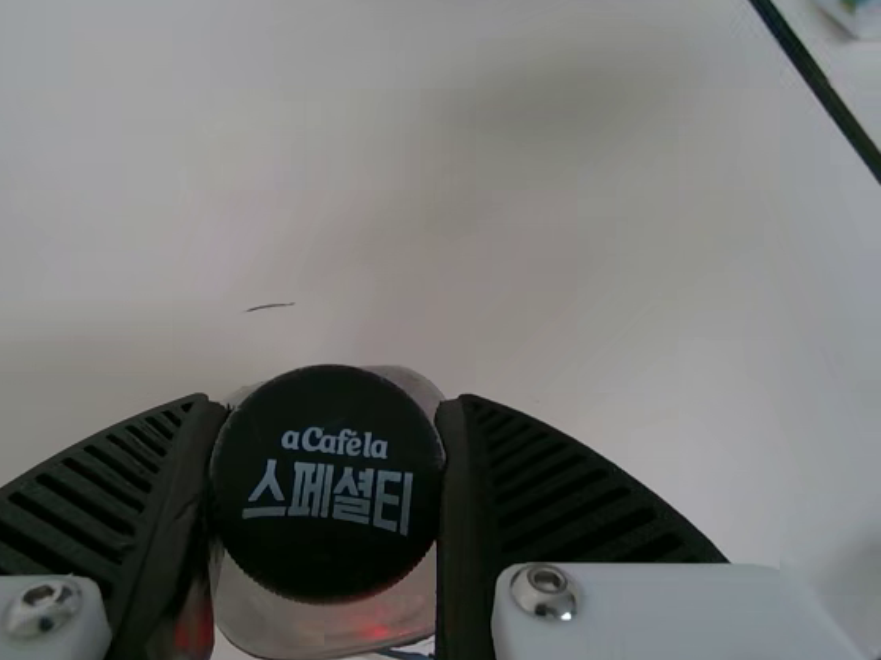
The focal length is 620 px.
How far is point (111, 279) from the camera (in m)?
0.315
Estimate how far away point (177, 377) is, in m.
0.303
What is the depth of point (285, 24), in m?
0.380
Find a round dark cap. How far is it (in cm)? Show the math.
Location: (328, 461)
Endpoints: (327, 366), (327, 602)
Apparent span = 602 - 366 = 236 px
Real span: about 4.0 cm
Distance from the camera = focal length * real span / apparent span = 620 * 4.0 / 236 = 10.5 cm
